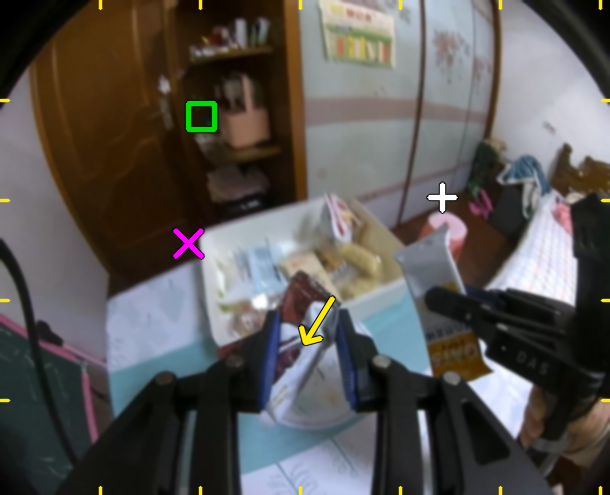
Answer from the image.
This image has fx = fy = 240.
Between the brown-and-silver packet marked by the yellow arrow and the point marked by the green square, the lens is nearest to the brown-and-silver packet marked by the yellow arrow.
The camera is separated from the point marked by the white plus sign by 174.1 cm.
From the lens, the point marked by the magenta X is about 151.6 cm away.
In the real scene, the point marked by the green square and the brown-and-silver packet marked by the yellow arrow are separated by 136.8 cm, point to point.
